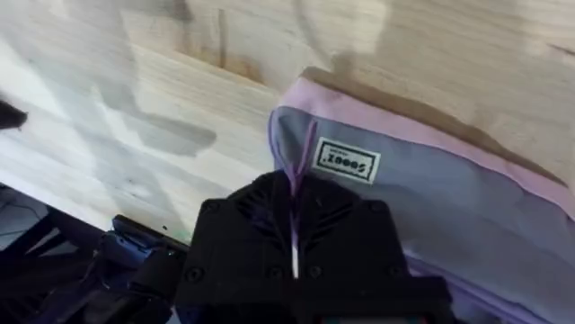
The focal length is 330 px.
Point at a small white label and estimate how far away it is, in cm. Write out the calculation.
Pixel: (342, 158)
Edges: (315, 151), (376, 169)
Size in the image = sqrt((376 - 315)^2 + (169 - 151)^2) = 64 px
Actual size: about 3.9 cm
Depth = focal length * actual size / size in the image = 330 * 3.9 / 64 = 20.1 cm
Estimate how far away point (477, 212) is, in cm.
20.0
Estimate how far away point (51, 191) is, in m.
0.502
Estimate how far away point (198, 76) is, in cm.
27.8
